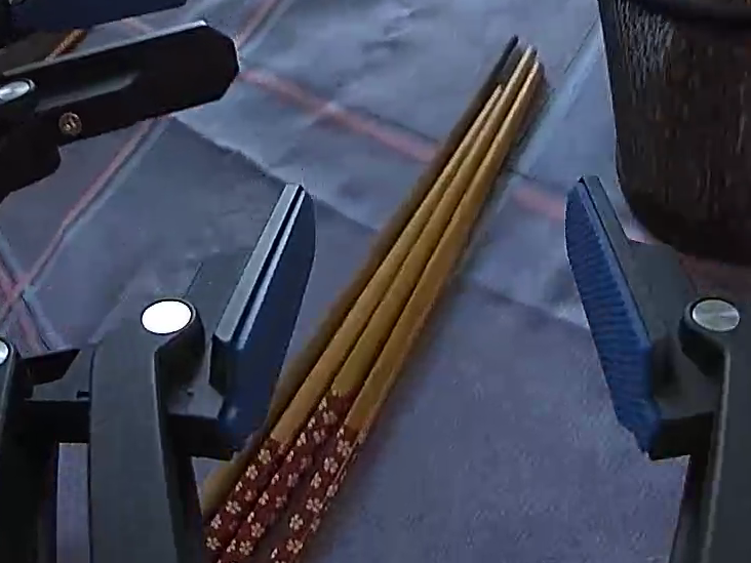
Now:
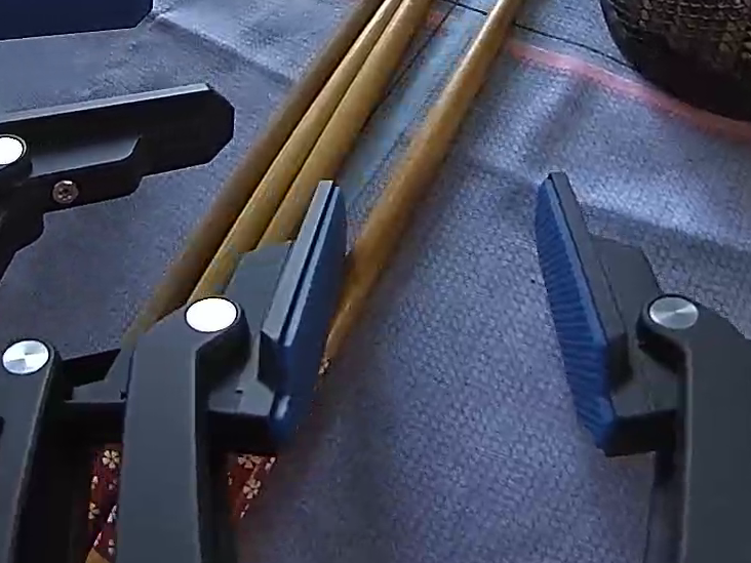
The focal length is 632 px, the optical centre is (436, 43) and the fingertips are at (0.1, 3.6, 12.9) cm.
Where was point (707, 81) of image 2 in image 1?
[695, 234]
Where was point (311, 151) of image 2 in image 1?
[386, 292]
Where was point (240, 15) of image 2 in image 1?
[333, 175]
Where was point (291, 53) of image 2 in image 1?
[374, 209]
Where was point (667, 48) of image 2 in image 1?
[662, 208]
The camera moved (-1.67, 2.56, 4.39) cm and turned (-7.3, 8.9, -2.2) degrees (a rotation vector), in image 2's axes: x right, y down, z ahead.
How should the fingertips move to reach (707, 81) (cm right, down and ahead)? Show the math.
Match in image 1: (695, 234)
Lens distortion: noticeable, but triangulation still works here
Corrected for the turn = (695, 234) rotated by (7.3, -8.9, 2.2) degrees = (575, 149)
Shift in x = 575 − 707 = -132 px
Pixels from centre = 575 − 436 = 139 px
Depth = (focal length × move right − pixels from centre × move ahead) / shift = (632 × (-1.67) − 139 × 4.39) / (-132) = (-1055.44 − 610.21) / (-132) = -1665.65 / (-132) = 12.6 cm
Right of the camera ≈ 5.8 cm
Down from the camera ≈ 0.8 cm
Offset = (right, down, depth) − fingertips = (5.8, 0.8, 12.6) − (0.1, 3.6, 12.9) = (5.7, -2.8, -0.3) cm
Would closing now pinch that exact spot? no
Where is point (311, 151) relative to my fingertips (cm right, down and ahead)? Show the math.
Match in image 1: (386, 292)
Lens distortion: too large to triangulate
Depth by eye ≈ 13.9 cm
Right of the camera = (x − centre x) × depth / focal length = (311 − 436) × 13.9 / 632 = -2.7 cm
Down from the camera = (y − centre y) × depth / focal length = (151 − 43) × 13.9 / 632 = 2.4 cm
Offset = (right, down, depth) − fingertips = (-2.7, 2.4, 13.9) − (0.1, 3.6, 12.9) = (-2.8, -1.2, 1.0) cm
Would closing now pinch that exact spot? maybe
